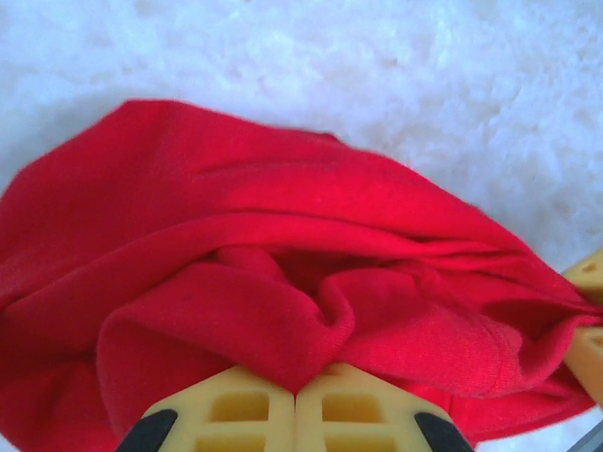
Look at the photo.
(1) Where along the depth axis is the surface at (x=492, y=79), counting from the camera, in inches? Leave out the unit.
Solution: 15.6
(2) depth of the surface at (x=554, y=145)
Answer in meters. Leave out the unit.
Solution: 0.400
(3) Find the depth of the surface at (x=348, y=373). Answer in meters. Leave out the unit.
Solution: 0.078
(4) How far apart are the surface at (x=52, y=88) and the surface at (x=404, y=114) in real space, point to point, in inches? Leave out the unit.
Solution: 10.8
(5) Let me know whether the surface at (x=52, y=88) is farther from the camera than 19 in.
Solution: No
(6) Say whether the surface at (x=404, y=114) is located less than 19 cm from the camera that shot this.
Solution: No
